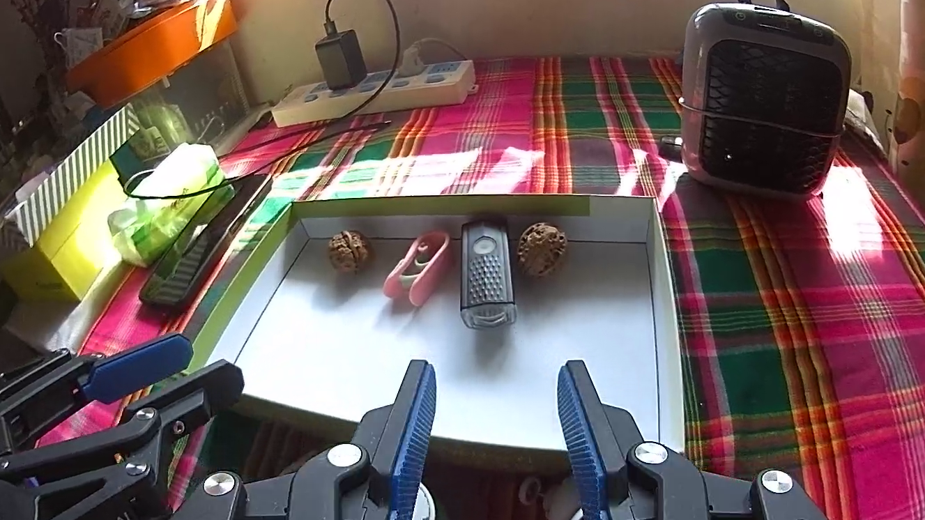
Give the depth of the pink clip relative to the camera. (in cm) Round it. Tell me briefly.
=> Around 24 centimeters.
What's the end-to-end length of the pink clip? (in cm) Round it. Tell me briefly.
=> It's about 5 centimeters long.
Find the depth of the small grey fan heater. (in cm) Round it. Tell me briefly.
=> 20 centimeters from the camera.
